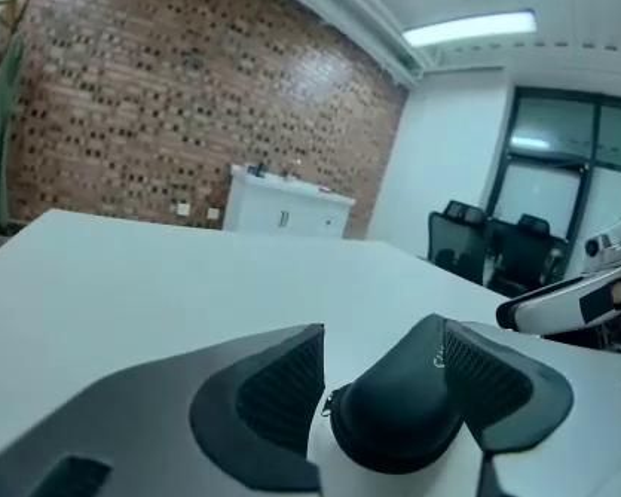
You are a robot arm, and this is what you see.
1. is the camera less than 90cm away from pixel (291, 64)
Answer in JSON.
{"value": false}
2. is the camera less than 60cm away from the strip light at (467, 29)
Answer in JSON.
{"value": false}
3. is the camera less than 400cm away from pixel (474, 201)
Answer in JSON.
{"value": true}
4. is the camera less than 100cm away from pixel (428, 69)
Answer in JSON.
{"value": false}
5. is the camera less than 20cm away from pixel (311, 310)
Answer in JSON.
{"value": false}
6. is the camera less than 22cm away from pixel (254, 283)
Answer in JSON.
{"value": false}
